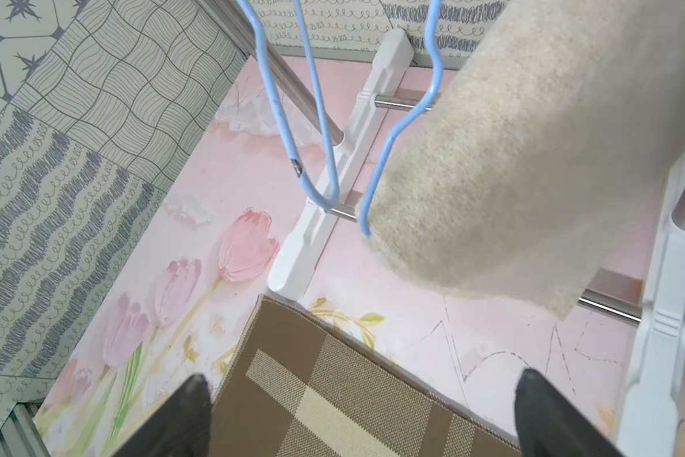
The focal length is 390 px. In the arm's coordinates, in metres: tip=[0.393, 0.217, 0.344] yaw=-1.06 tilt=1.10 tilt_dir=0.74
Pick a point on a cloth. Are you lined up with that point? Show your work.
Cloth: at (600, 75)
Where the gripper would land if lowered vertically: (510, 437)
Gap right in the image: about 0.087 m
Gap up in the image: about 0.108 m
Image right, in the arm's axes = (cos(yaw), sin(yaw)) = (cos(-1.06), sin(-1.06)) = (0.489, -0.872)
Image up, in the arm's axes = (-sin(yaw), cos(yaw)) = (0.872, 0.489)
Move = gap right * image right + gap up * image up = 0.087 * (0.489, -0.872) + 0.108 * (0.872, 0.489) = (0.137, -0.023) m
Target = tip + move = (0.393, 0.217) + (0.137, -0.023) = (0.530, 0.194) m
Distance to move = sqrt(0.137^2 + (-0.023)^2) = 0.139 m
Lined up (within 0.02 m)? 0.139 >= 0.02, so no
